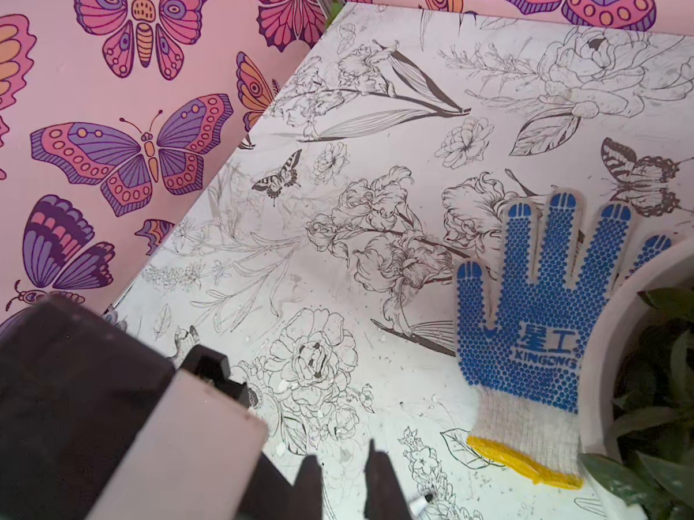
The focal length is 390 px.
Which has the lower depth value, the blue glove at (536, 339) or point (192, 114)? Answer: the blue glove at (536, 339)
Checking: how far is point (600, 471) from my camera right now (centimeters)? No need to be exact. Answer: 15 centimetres
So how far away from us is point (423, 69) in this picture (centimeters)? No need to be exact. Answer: 51 centimetres
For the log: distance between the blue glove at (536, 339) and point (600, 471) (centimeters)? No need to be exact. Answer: 17 centimetres
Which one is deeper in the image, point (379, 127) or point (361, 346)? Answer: point (379, 127)
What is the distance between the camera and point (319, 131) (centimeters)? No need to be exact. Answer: 55 centimetres
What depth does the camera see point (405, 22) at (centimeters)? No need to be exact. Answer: 56 centimetres
